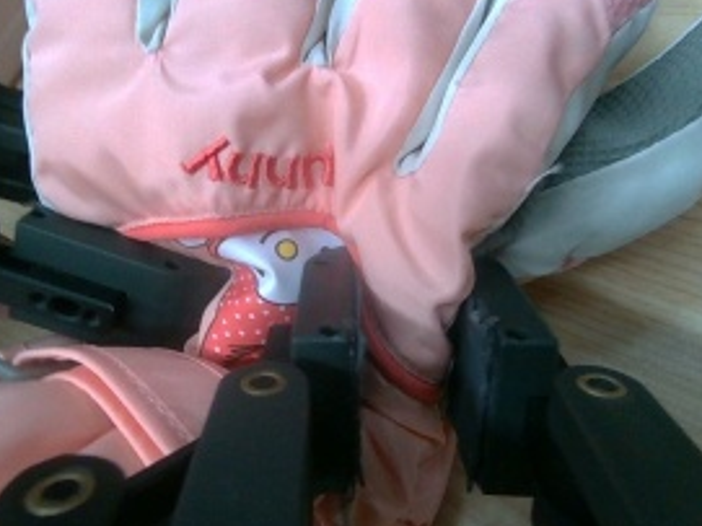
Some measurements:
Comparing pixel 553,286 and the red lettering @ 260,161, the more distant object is pixel 553,286.
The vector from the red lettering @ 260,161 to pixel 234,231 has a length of 1.3 centimeters.
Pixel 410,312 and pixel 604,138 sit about 4.2 centimeters from each other.
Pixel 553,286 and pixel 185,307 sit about 8.2 centimeters from each other.
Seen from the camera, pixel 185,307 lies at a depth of 9.3 centimeters.
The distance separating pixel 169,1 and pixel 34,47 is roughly 2.3 centimeters.
